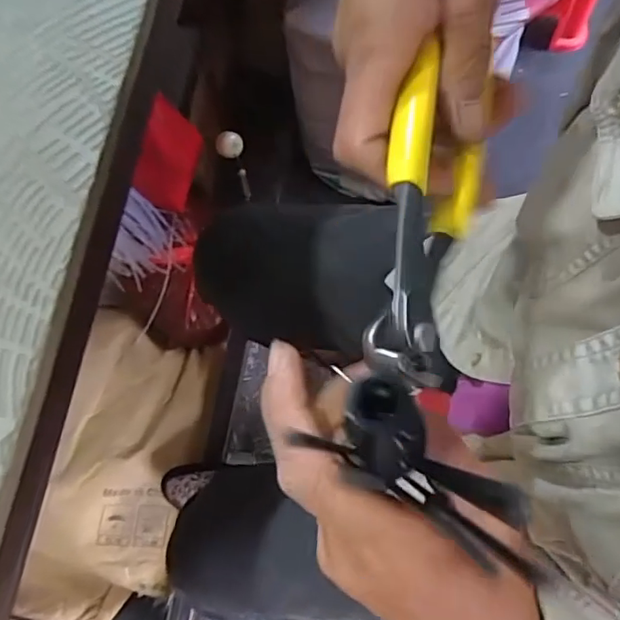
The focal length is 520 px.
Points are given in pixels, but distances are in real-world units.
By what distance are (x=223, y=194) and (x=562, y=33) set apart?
2.797ft

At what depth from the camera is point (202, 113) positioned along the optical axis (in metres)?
1.133

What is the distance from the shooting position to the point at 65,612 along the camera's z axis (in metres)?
0.943

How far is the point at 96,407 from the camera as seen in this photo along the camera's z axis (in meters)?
0.916

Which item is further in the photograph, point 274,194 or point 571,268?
point 274,194

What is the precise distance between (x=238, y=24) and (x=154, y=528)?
1.020m

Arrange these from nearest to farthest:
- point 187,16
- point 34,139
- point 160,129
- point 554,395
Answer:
point 554,395 → point 34,139 → point 160,129 → point 187,16

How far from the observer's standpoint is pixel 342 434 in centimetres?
17.9

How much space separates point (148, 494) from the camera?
0.884m

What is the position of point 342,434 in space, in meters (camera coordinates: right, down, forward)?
(0.011, 0.042, 0.179)

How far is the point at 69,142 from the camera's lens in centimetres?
28.8

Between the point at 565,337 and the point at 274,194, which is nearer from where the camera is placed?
the point at 565,337

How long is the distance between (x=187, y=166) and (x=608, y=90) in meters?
0.665

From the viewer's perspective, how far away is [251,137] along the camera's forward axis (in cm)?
111.4

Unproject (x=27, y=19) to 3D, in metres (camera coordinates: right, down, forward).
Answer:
(-0.170, -0.175, 0.316)

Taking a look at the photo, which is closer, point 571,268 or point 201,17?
point 571,268

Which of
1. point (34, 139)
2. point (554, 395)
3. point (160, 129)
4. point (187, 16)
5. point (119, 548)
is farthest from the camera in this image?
point (187, 16)

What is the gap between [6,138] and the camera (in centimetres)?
29.4

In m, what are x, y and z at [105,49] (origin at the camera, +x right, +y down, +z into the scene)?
(-0.119, -0.152, 0.307)

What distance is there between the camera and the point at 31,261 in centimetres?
27.1

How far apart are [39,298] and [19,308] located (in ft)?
0.036

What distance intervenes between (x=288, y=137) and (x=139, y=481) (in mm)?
727

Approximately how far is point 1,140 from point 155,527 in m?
0.749
